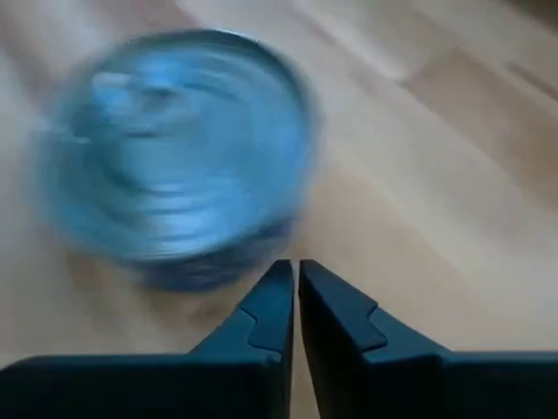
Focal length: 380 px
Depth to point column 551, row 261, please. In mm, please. Estimated at 128 mm.
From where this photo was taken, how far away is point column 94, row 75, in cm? I'd estimate 12.1 cm.
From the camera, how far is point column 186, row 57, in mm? Close to 124 mm.
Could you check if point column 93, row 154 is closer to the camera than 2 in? no
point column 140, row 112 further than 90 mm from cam yes
